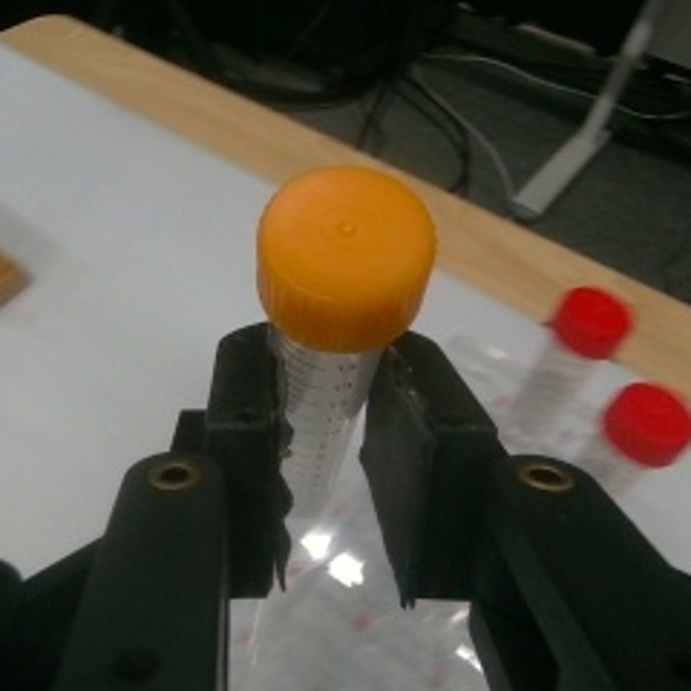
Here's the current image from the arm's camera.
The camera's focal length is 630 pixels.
**To widen the gap between the red cap @ (591, 323) and the orange cap @ (344, 228) by moving only the red cap @ (591, 323), should it be shoved left or right in the image?**
right

**If the robot was trying to centre the red cap @ (591, 323), did its aim overshoot to the left?**
yes

**If a point cloud filter discards everything beyond a cutoff distance, which of the red cap @ (591, 323) or the orange cap @ (344, 228) could survive while the other is cut?**
the orange cap

